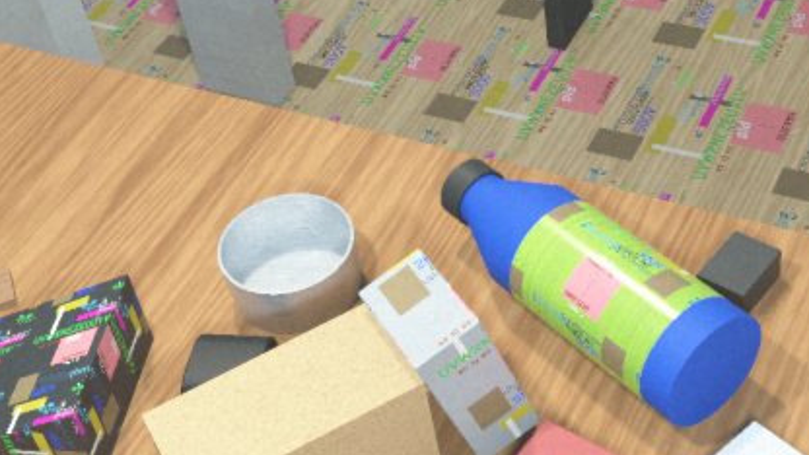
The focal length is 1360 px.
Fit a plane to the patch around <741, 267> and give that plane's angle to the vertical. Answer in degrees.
90
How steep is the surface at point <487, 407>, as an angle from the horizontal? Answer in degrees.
90
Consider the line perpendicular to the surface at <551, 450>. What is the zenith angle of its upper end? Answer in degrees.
0
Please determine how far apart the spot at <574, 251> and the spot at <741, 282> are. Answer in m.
0.079
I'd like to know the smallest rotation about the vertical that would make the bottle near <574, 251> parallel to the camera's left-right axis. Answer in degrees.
52
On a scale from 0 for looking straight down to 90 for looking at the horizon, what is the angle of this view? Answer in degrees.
45
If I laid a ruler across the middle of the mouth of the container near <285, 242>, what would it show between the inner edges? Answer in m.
0.063
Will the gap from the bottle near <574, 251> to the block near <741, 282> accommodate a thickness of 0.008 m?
Yes.
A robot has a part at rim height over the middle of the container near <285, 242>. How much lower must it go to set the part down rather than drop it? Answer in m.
0.027
